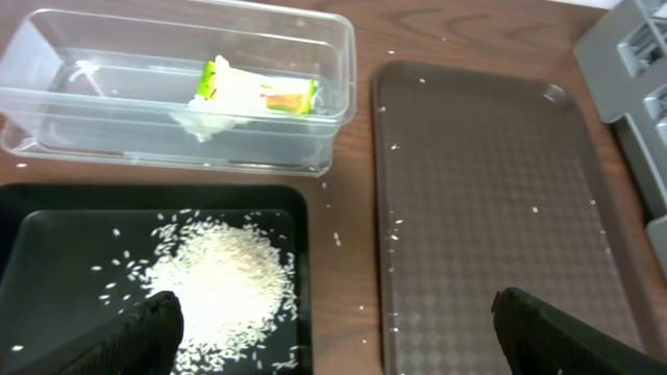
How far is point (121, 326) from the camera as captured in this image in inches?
2.79

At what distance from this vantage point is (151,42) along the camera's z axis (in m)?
0.37

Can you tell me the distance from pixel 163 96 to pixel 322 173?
20.8cm

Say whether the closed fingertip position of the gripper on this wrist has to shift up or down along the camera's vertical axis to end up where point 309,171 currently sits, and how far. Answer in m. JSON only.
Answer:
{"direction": "up", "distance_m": 0.052}

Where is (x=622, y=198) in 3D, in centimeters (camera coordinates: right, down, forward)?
(37.3, 1.3, 43.5)

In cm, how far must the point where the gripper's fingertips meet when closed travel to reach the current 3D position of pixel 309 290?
22.4

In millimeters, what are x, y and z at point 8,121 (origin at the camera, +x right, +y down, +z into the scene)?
(-334, -68, 342)

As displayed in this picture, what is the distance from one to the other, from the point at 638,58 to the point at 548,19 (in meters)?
0.17

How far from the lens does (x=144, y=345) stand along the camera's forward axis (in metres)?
0.08

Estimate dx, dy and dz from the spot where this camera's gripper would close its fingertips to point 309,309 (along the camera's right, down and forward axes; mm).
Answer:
(-23, 76, 208)

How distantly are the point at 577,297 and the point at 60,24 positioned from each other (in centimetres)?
61.8

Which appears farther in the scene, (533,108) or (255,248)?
(533,108)

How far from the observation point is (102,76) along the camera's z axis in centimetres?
39.4

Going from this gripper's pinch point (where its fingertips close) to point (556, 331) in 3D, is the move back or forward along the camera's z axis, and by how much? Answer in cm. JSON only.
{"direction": "back", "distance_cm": 2.5}

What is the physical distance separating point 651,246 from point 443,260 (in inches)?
10.95

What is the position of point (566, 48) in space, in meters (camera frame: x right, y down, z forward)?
(0.376, -0.228, 0.545)

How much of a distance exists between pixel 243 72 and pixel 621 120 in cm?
50.8

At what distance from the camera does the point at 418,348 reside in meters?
0.32

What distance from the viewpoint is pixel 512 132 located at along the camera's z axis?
448 mm

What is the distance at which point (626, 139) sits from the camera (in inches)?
17.96

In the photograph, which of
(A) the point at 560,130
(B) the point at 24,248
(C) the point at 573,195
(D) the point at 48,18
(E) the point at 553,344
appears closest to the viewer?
(E) the point at 553,344

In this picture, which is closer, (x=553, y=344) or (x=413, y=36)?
(x=553, y=344)

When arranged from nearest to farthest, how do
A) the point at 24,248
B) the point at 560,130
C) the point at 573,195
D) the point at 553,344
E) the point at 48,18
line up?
the point at 553,344 → the point at 24,248 → the point at 48,18 → the point at 573,195 → the point at 560,130

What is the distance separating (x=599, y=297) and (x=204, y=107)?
45.0 cm

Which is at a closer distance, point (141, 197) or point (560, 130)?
point (141, 197)

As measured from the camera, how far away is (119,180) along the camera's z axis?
0.34 metres

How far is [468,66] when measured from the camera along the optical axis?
0.49m
